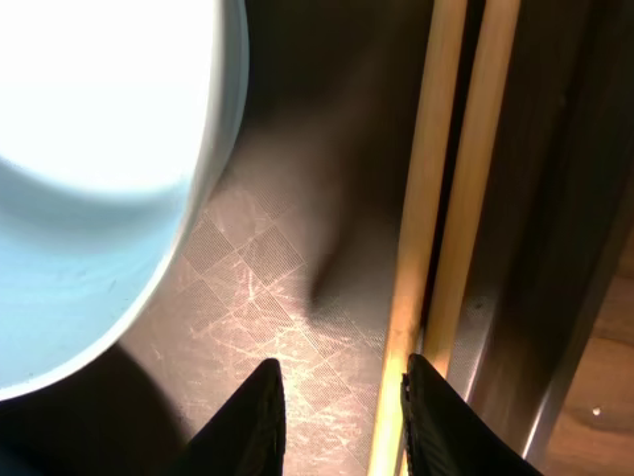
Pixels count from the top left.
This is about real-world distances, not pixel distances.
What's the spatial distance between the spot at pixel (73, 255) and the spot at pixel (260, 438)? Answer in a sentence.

Measured in 3D, the distance from the spot at pixel (73, 255) to the spot at pixel (260, 438) is 6.2 centimetres.

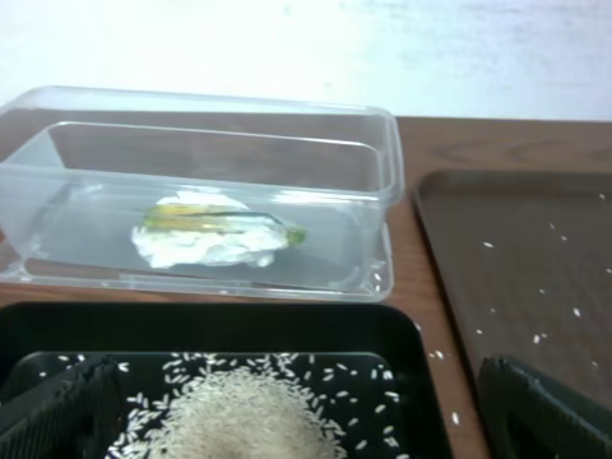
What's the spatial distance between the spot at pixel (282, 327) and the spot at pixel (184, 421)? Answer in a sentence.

Measured in 3D, the distance from the spot at pixel (282, 327) to the spot at pixel (184, 421) is 8.0 centimetres.

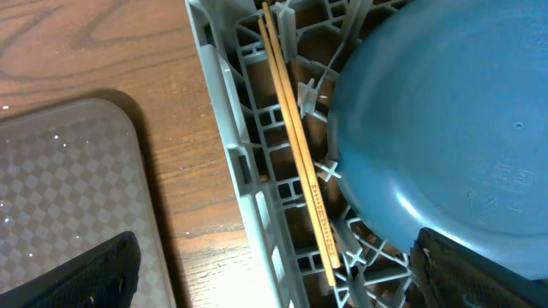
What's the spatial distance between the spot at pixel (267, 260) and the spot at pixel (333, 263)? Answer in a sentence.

Measured in 3D, the distance from the spot at pixel (267, 260) to the spot at pixel (333, 263) is 9.1 centimetres.

